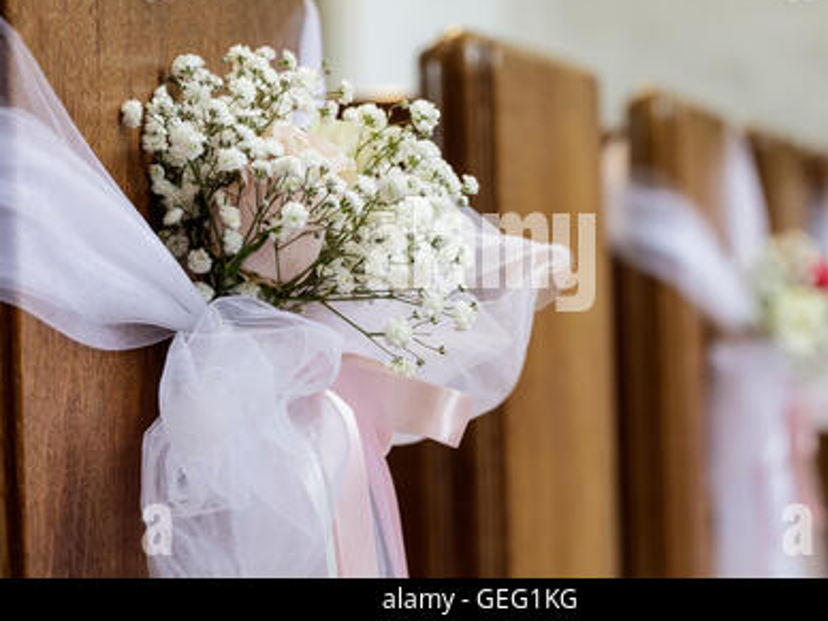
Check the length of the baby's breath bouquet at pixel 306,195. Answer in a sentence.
In real life, the baby's breath bouquet at pixel 306,195 is about 224 mm long.
